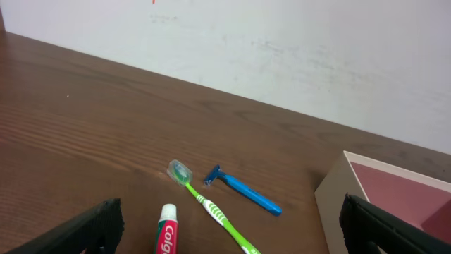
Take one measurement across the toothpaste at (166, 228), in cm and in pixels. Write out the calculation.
Physical size: about 2.0 cm
Opposite edges: (157, 228), (177, 230)
Size in pixels = sqrt((177 - 157)^2 + (230 - 228)^2) = 20 px
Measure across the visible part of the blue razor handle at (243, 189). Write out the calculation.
Physical size: about 9.9 cm
Opposite edges: (220, 174), (280, 213)
Size in pixels = sqrt((280 - 220)^2 + (213 - 174)^2) = 72 px
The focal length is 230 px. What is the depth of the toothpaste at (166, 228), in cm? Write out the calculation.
Depth = focal length * physical size / size in pixels = 230 * 2.0 / 20 = 23.0 cm
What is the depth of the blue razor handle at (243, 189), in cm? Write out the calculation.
Depth = focal length * physical size / size in pixels = 230 * 9.9 / 72 = 31.6 cm
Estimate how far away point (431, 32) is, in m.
0.516
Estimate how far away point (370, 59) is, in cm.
55.4
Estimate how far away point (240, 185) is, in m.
0.325
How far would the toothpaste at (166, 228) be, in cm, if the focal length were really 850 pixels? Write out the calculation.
Depth = focal length * physical size / size in pixels = 850 * 2.0 / 20 = 85.0 cm
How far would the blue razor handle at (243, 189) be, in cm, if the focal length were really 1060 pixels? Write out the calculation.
Depth = focal length * physical size / size in pixels = 1060 * 9.9 / 72 = 145.8 cm
